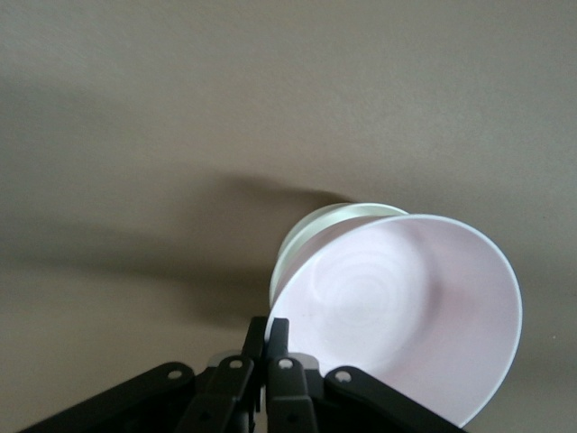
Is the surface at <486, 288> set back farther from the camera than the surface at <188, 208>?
no
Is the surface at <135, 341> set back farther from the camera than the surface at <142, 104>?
yes
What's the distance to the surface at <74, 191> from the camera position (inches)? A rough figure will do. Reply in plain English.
About 9 inches.
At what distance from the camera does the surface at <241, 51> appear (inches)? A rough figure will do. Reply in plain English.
Roughly 9 inches from the viewpoint.
